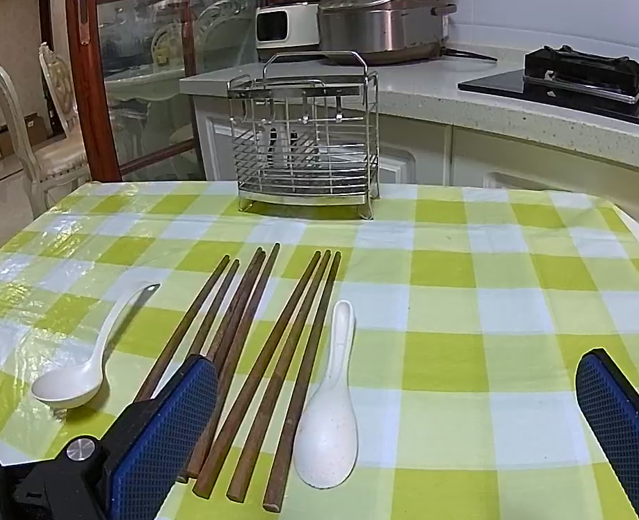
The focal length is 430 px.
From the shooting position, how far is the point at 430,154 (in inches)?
25.10

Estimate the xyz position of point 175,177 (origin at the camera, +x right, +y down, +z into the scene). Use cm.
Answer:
(-47.0, -25.4, 131.4)

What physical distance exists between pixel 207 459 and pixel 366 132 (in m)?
0.32

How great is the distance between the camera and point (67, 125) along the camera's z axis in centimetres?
241.8

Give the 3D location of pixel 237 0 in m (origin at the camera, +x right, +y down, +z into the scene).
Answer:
(-0.307, -0.839, 1.215)

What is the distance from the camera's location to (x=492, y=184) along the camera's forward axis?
0.58 m

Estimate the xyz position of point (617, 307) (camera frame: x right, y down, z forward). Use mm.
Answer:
(241, 43, 290)

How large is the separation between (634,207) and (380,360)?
0.41 metres

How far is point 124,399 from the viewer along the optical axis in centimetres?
26.8

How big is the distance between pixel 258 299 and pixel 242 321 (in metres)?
0.03

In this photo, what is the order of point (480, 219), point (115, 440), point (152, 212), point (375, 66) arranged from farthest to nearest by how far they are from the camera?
point (375, 66) > point (152, 212) > point (480, 219) > point (115, 440)

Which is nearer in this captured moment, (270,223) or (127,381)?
(127,381)

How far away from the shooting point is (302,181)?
454 mm

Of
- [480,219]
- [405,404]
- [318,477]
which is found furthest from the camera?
[480,219]

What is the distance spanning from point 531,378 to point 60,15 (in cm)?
529.2

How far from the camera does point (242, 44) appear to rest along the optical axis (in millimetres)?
1308

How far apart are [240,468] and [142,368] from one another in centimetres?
11.9

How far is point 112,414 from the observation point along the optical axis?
25.7 cm

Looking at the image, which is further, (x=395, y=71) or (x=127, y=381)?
(x=395, y=71)

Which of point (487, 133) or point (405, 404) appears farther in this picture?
point (487, 133)

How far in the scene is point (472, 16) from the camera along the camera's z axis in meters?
0.98

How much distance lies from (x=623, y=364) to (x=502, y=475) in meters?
0.13

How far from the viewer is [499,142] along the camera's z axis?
541 millimetres
